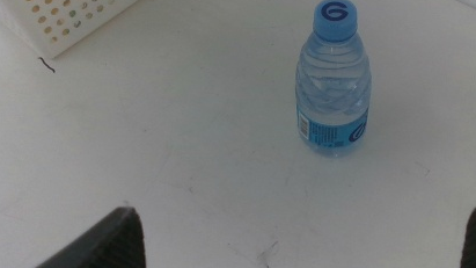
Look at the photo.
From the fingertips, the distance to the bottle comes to 31.6 cm.
